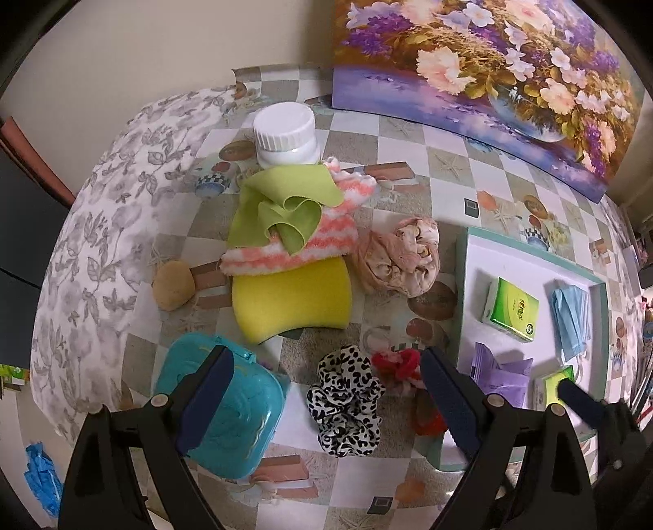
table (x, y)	x=408, y=135
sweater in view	false
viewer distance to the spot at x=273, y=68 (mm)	294
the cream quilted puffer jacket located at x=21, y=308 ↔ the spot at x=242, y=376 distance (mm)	not in view
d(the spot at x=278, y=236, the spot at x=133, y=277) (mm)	211
